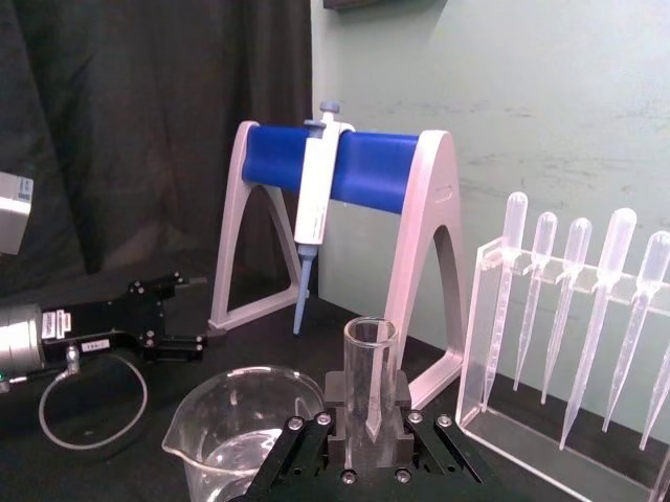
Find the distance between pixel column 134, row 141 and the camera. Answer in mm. 738 millimeters
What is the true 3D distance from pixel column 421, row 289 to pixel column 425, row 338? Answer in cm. 11.8 centimeters
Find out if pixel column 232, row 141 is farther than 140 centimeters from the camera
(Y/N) N
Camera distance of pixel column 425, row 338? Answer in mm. 926 millimeters
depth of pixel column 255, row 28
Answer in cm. 79.1 centimeters
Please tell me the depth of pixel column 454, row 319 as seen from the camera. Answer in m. 0.450 meters
